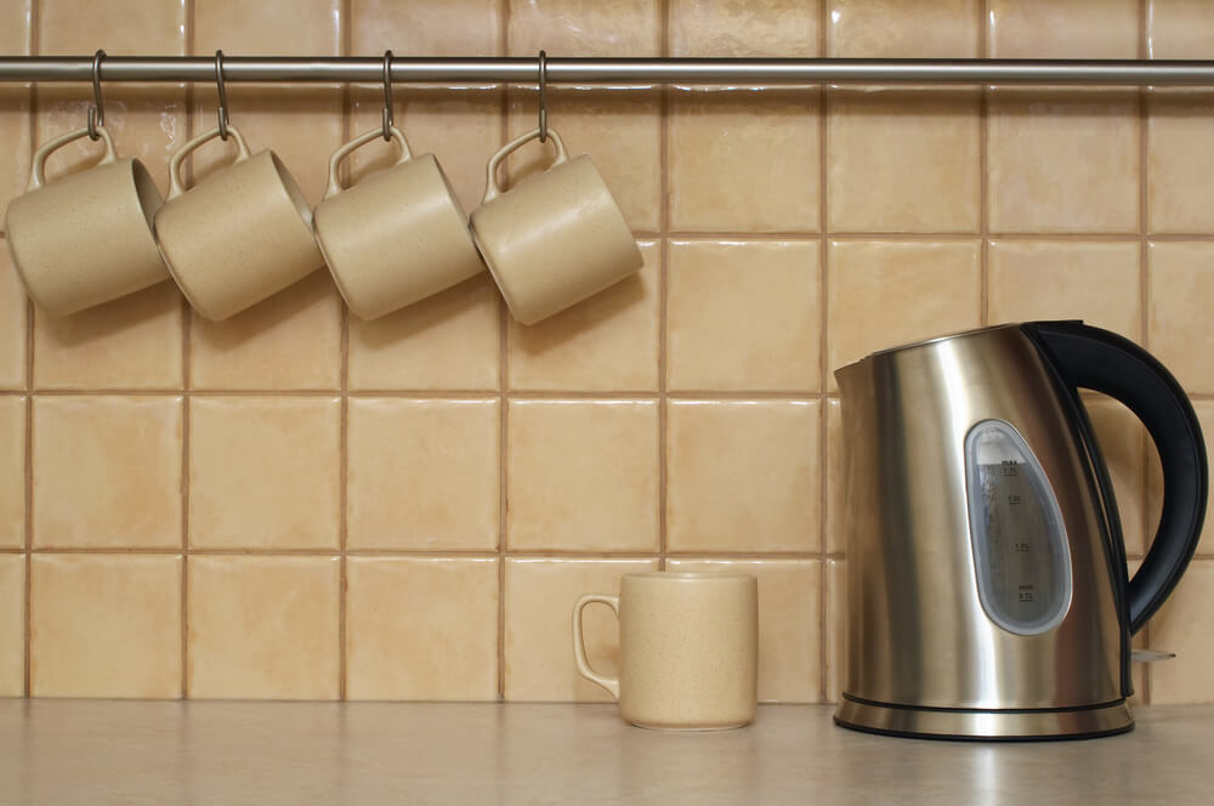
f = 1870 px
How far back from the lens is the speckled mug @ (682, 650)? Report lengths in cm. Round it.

About 111 centimetres

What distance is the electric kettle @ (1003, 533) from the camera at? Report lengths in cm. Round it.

About 107 centimetres

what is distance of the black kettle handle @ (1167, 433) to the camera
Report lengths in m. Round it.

About 1.11 metres

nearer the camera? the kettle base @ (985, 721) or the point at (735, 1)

The kettle base @ (985, 721)

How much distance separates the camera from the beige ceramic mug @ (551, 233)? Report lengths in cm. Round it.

About 117 centimetres

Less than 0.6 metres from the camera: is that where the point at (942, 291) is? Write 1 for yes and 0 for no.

0

